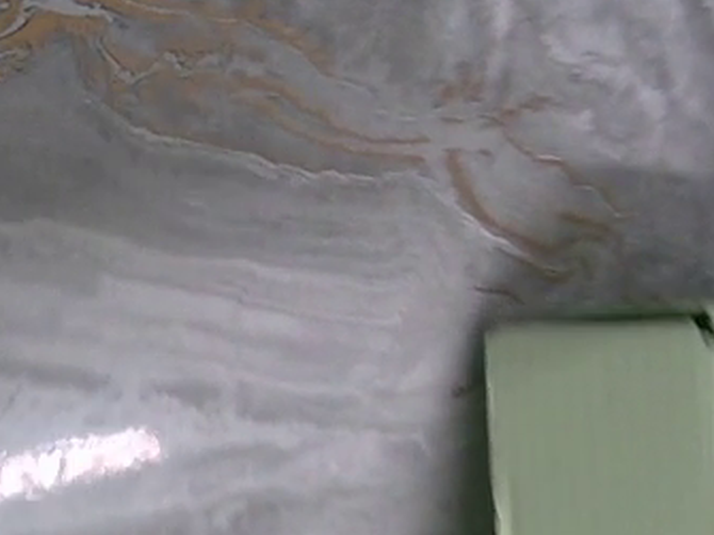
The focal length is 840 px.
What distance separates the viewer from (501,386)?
16.7cm

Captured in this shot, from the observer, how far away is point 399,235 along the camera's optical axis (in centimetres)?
15.2

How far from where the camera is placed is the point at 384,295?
0.501ft

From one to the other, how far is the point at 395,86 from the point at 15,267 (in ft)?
0.228

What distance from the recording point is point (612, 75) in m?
0.185

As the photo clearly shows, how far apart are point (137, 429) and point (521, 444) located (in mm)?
78

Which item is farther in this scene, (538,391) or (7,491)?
(538,391)

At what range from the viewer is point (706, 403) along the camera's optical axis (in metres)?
0.153

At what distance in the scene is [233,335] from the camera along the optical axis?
0.131 metres

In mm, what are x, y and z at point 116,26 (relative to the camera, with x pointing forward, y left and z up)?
(107, 31, 31)

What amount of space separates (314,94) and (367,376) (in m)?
0.053

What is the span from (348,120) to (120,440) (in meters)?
0.062

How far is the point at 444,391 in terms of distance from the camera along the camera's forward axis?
0.560ft

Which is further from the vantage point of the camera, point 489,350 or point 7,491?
point 489,350

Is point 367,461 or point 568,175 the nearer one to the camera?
point 367,461

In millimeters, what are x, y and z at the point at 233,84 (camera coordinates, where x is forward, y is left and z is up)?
(121, 18, 27)

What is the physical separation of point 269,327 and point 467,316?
50 mm

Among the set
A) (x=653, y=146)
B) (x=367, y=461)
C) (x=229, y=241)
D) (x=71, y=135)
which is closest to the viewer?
(x=71, y=135)

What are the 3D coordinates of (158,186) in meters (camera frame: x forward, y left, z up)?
(0.116, 0.028, 0.011)

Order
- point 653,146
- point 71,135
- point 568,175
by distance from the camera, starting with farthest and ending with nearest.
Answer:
1. point 653,146
2. point 568,175
3. point 71,135

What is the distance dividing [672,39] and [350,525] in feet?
0.432

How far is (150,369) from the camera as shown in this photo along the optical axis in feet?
0.402

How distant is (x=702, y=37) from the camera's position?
20.6 centimetres
